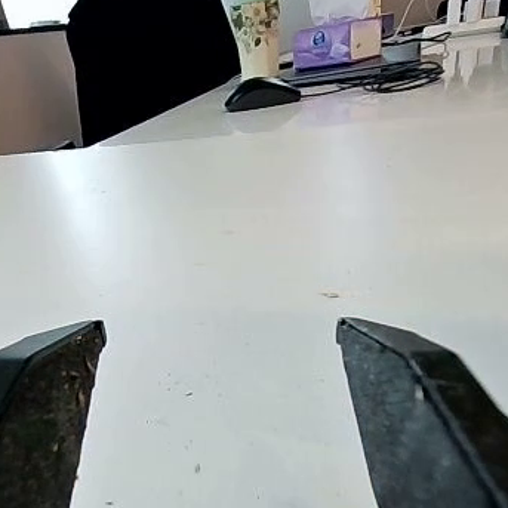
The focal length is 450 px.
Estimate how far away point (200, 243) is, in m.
0.247
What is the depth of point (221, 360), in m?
0.156
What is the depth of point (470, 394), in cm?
6.3
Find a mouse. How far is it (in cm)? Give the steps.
Pixel: (261, 94)
Opposite edges: (229, 97), (296, 88)
Size in the image = √((296 - 229)² + (97 - 88)²) = 68 px
Physical size ≈ 9.0 cm
Distance = focal length × physical size / size in the image = 450 × 9.0 / 68 = 59.6 cm
